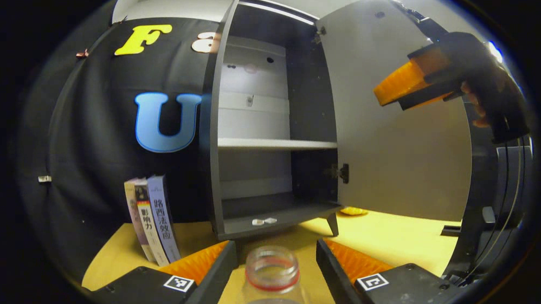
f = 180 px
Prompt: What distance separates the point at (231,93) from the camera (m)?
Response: ~0.644 metres

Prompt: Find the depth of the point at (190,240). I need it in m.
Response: ~0.500 metres

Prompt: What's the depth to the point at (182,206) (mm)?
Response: ~668 millimetres

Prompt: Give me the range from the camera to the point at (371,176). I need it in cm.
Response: ~39.6 centimetres

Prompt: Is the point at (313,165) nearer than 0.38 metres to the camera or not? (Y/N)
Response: N

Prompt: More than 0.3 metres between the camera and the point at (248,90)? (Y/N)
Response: Y

